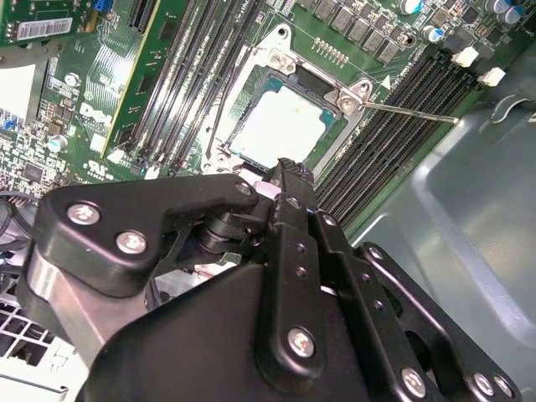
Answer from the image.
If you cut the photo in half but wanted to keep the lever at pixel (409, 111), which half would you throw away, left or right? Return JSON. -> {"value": "left"}
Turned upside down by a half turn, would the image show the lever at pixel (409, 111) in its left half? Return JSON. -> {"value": "yes"}
